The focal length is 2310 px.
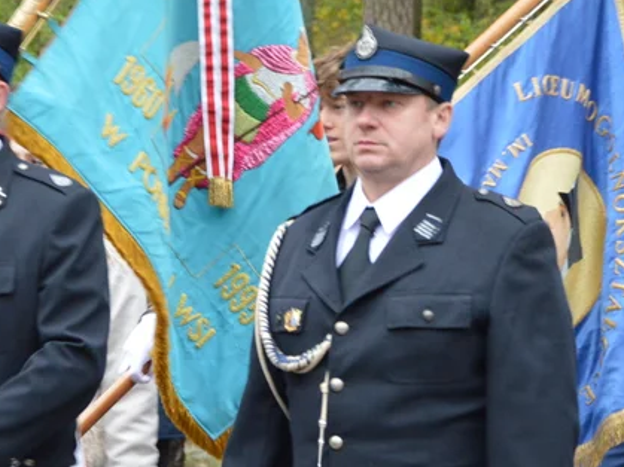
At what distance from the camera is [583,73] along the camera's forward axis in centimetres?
748

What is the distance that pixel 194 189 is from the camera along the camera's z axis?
22.0 ft

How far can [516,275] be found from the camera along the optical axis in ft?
15.4

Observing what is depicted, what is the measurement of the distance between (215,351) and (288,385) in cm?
167

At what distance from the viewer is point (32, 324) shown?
5065 mm

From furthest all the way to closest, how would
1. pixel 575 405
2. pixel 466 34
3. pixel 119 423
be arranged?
pixel 466 34
pixel 119 423
pixel 575 405

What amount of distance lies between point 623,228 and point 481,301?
8.69ft

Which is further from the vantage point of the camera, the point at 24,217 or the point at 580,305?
the point at 580,305

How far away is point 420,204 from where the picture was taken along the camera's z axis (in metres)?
4.85

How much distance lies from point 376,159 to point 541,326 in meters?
0.50

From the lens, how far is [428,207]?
15.9 feet

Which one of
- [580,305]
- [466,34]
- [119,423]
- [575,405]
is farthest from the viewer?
[466,34]

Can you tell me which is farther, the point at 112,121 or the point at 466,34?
the point at 466,34

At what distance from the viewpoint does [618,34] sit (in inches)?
292

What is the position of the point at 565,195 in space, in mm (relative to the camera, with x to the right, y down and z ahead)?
(803, -120, 7386)

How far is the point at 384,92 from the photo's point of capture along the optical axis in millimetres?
4825

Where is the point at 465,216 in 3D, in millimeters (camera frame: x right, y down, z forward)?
(318, -35, 4814)

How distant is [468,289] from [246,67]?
7.32 feet

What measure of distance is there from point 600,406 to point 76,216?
8.04ft

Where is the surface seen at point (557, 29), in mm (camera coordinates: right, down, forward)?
(788, -656, 7486)

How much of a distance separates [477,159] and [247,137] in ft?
3.24

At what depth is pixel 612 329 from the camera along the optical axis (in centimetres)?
721

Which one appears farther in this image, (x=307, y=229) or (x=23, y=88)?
(x=23, y=88)
